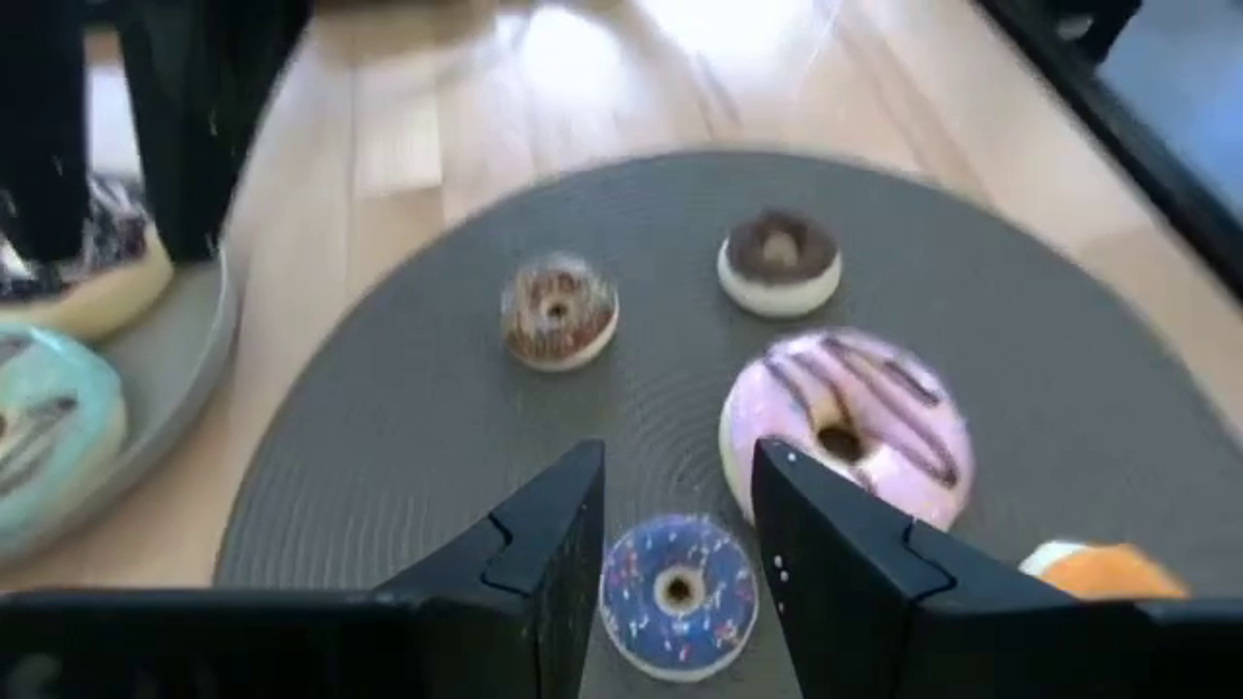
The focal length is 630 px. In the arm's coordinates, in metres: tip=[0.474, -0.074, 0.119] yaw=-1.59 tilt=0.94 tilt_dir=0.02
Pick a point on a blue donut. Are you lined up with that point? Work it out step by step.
Blue donut: pixel (678, 591)
Going straight down, the gripper lands at: (677, 598)
Gap right in the image ≈ 0.001 m
Gap up in the image ≈ 0.002 m
Image right, in the arm's axes = (cos(yaw), sin(yaw)) = (cos(-1.59), sin(-1.59)) = (-0.019, -1.000)
Image up, in the arm's axes = (-sin(yaw), cos(yaw)) = (1.000, -0.019)
Move = gap right × image right + gap up × image up = 0.001 × (-0.019, -1.000) + 0.002 × (1.000, -0.019) = (0.002, -0.001) m
New position = tip + move = (0.474, -0.074) + (0.002, -0.001) = (0.476, -0.075) m
Length of the move = √(0.002² + (-0.001)²) = 0.002 m
Lined up (within 0.02 m)? 0.002 < 0.02, so yes
